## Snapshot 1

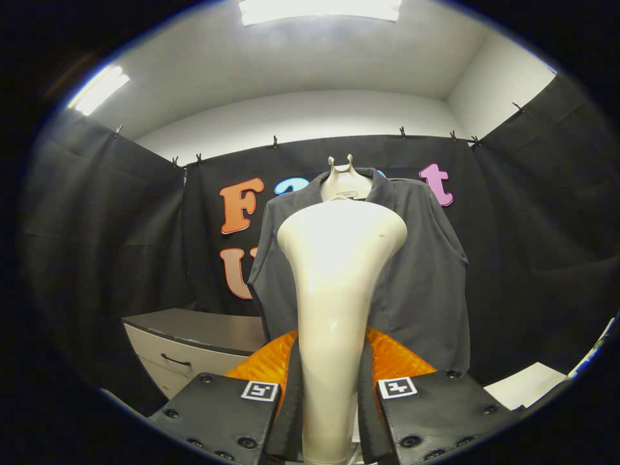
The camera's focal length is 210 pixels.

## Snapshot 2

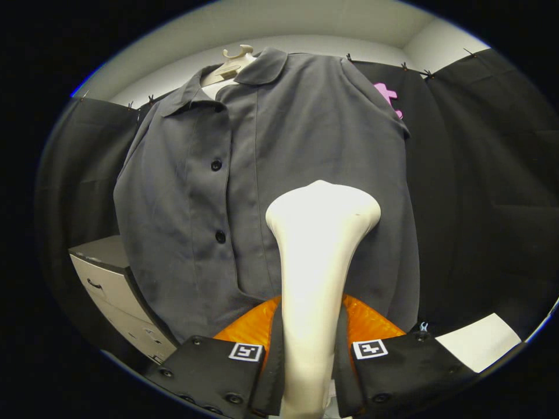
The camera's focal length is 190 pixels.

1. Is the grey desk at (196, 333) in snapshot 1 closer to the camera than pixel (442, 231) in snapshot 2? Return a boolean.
True
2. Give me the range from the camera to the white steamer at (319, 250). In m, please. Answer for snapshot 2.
0.113
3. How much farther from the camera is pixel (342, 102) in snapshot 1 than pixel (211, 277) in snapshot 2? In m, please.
1.563
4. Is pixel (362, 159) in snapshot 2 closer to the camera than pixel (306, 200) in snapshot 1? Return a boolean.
True
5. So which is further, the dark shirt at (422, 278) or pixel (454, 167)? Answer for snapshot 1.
pixel (454, 167)
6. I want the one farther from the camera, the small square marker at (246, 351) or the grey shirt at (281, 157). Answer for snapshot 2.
grey shirt
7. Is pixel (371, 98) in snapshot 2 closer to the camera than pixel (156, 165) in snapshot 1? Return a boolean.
True
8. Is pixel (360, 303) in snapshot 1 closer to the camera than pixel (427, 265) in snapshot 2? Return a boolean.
True
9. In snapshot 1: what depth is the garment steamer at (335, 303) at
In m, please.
0.106
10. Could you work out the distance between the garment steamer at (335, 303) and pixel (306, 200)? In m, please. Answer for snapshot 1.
0.471
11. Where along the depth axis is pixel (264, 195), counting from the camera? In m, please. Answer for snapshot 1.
1.287
